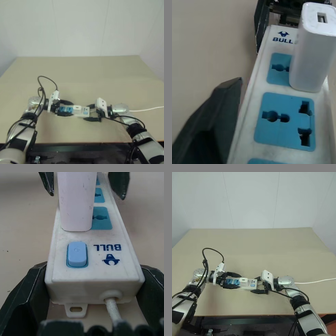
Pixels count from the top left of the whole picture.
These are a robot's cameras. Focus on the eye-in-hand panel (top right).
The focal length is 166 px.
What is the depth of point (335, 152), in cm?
8.3
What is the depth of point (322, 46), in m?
0.084
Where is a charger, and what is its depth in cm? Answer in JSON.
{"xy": [316, 49], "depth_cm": 8.5}
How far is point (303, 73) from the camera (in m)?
0.097
